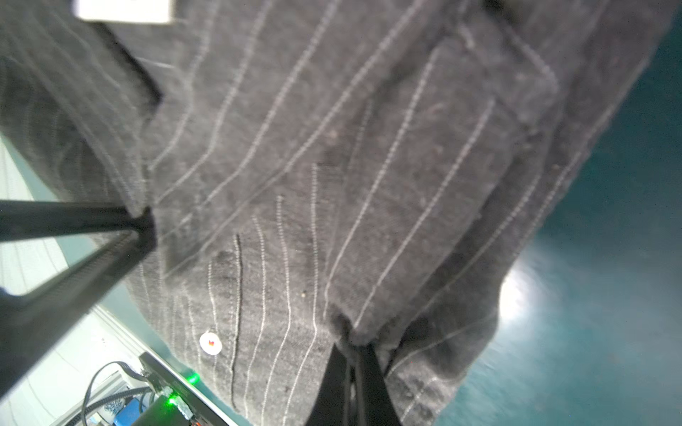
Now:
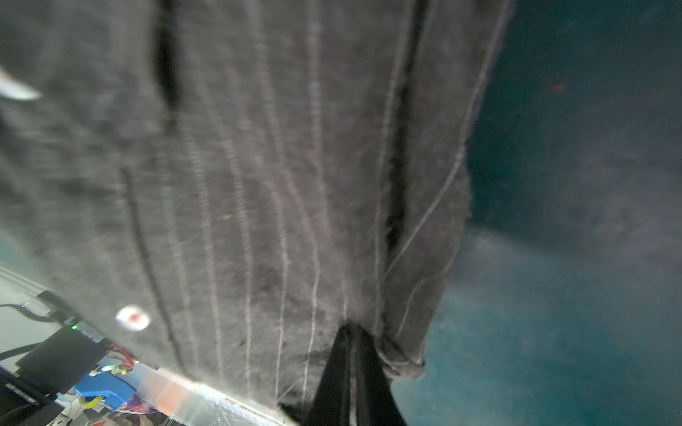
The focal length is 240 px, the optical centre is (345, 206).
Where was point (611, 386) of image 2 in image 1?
out of view
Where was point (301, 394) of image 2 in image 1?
out of view
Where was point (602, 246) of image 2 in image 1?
out of view
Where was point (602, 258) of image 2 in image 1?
out of view
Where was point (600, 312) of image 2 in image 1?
out of view
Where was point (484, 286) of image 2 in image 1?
out of view
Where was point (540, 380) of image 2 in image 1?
out of view
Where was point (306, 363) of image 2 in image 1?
out of view
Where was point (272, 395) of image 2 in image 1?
out of view
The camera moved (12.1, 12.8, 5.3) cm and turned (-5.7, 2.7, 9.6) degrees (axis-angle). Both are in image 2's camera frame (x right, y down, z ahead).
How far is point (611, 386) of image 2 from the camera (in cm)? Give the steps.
Same point in image 1: out of view, so can't triangulate
Depth ≈ 9.1 cm
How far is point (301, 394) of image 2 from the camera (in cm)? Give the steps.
Same point in image 1: out of view, so can't triangulate
Depth ≈ 11.3 cm
